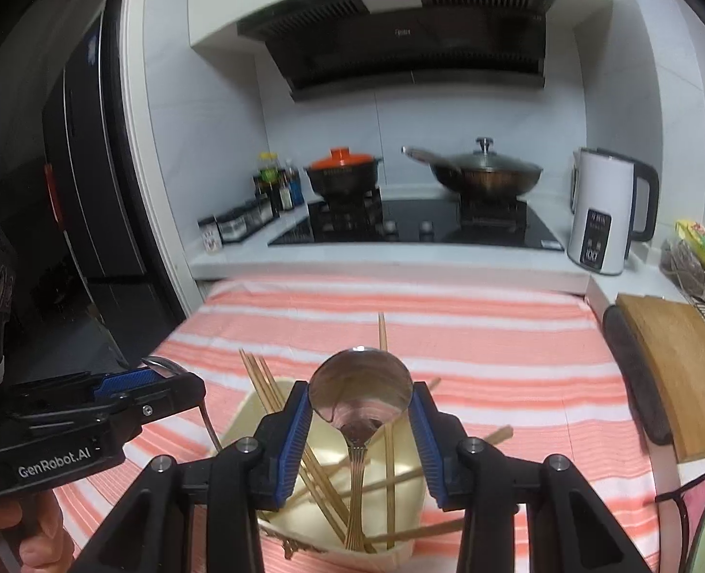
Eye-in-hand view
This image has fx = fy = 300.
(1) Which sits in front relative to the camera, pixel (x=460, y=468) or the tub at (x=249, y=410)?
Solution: Pixel (x=460, y=468)
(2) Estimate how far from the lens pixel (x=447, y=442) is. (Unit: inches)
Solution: 3.1in
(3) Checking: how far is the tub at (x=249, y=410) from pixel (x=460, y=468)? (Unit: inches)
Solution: 8.4in
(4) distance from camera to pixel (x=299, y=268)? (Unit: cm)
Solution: 67.1cm
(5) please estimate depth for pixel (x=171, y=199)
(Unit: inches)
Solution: 28.3in
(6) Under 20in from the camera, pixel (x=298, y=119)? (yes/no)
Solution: No
